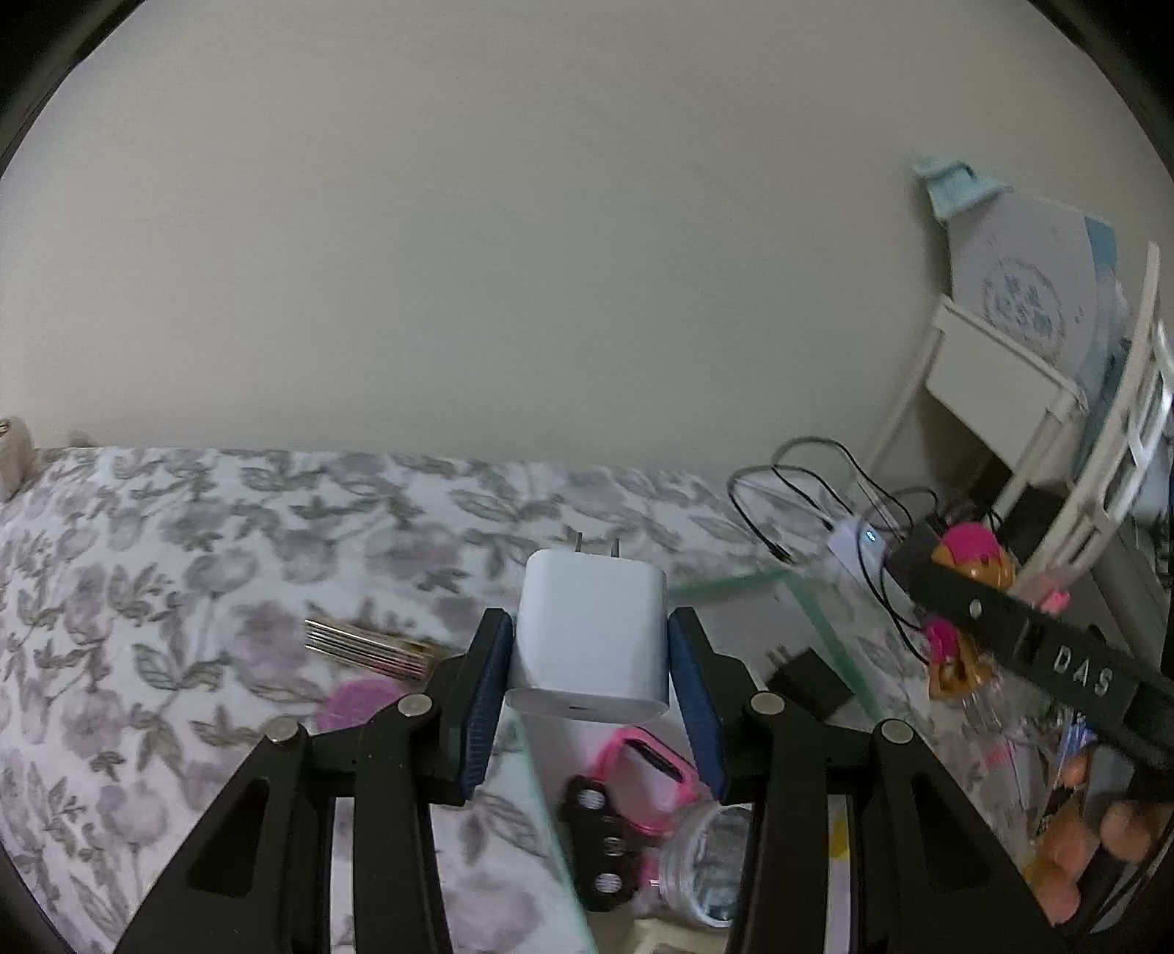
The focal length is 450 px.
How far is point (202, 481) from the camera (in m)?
0.307
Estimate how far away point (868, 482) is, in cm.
52.2
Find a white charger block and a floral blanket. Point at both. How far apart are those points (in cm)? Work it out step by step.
White charger block: at (593, 617), depth ≈ 11.1 cm
Floral blanket: at (210, 584), depth ≈ 24.1 cm
Gap in the image plane ≈ 27.7 cm
Depth gap = 24.1 − 11.1 = 13.0 cm
Distance = √(gap in the image plane² + depth gap²) = √(27.7² + 13.0²) = 30.6 cm
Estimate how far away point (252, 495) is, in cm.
31.2
